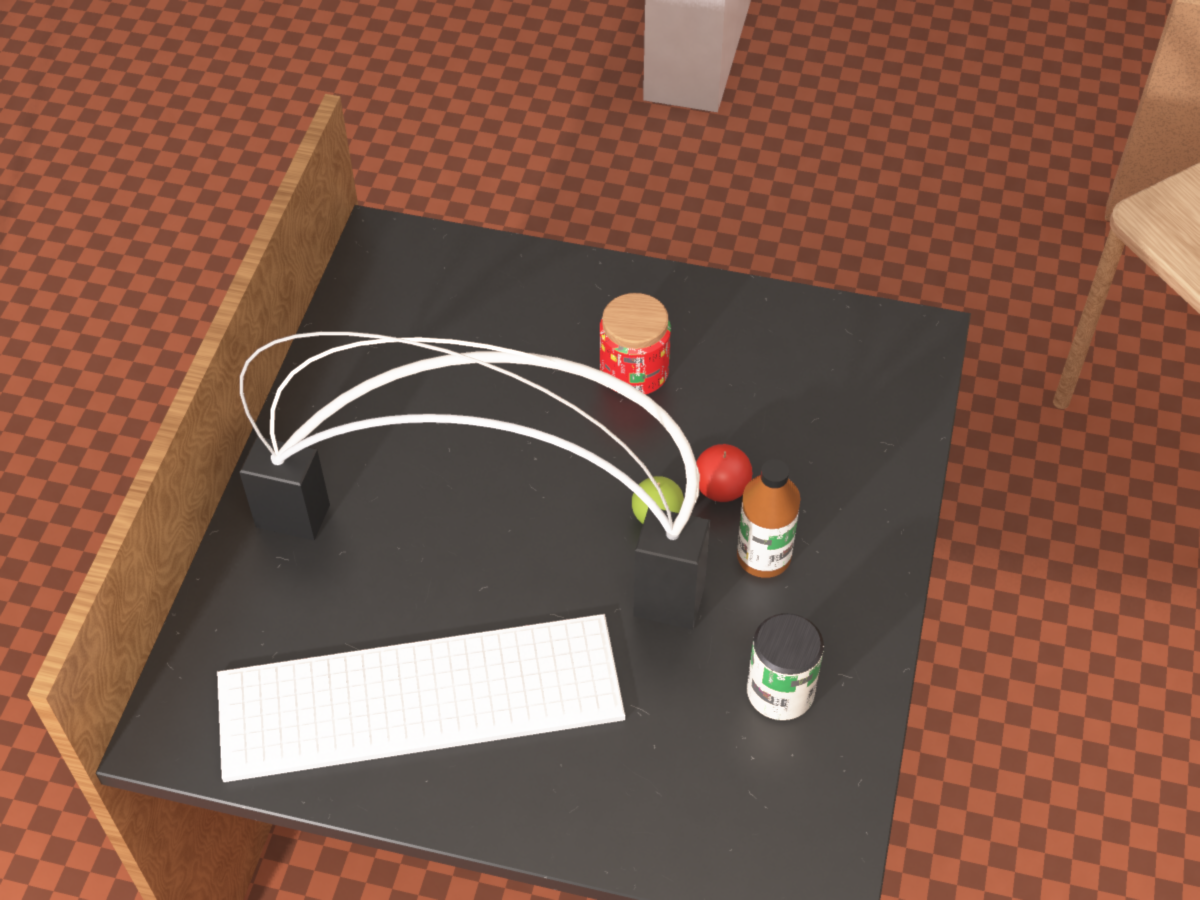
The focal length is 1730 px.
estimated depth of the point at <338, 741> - 1.85 meters
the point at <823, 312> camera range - 2.23 meters
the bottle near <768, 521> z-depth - 1.90 meters
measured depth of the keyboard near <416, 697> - 1.88 meters
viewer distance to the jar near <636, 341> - 2.07 meters
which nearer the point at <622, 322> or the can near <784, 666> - the can near <784, 666>
